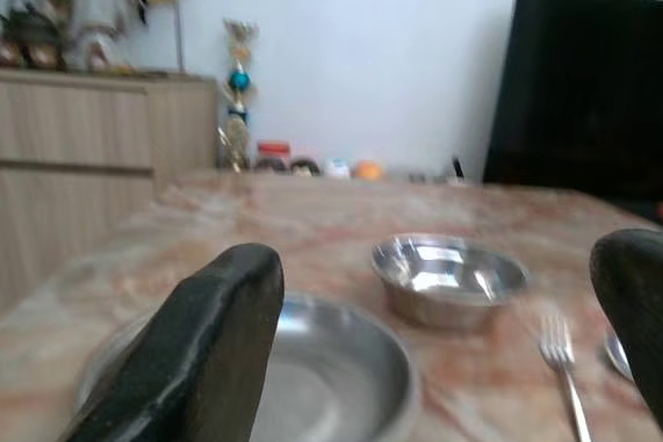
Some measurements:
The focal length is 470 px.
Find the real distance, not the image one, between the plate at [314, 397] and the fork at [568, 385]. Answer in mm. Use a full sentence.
The estimated distance from the fork at [568, 385] to the plate at [314, 397] is 173mm.
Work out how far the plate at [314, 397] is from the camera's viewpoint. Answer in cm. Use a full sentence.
The camera sees the plate at [314, 397] at a depth of 28.6cm.
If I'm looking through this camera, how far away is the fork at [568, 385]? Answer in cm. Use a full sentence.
The fork at [568, 385] appears at a camera distance of 31.9cm.
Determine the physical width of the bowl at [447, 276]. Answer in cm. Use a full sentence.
Side to side, the width of the bowl at [447, 276] is about 12.1cm.
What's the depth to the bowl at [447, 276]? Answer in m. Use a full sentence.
From where the picture was taken, the bowl at [447, 276] is about 0.439m away.
